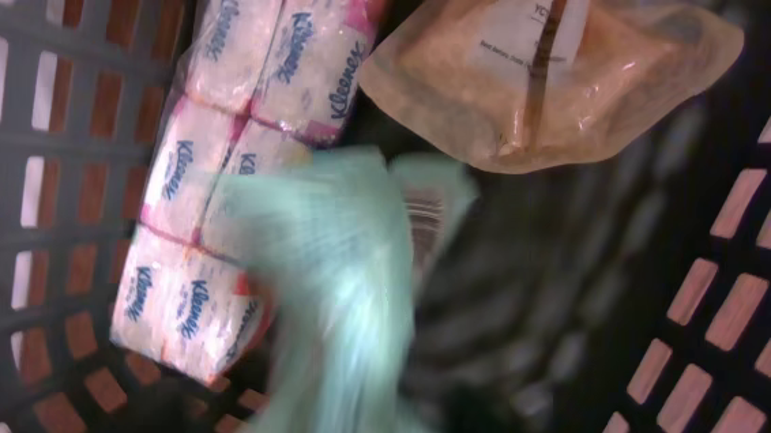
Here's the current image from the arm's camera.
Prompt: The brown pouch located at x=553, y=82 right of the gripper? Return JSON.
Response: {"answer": true}

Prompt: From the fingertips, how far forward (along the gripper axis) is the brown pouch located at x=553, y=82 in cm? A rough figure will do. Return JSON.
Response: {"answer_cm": 9}

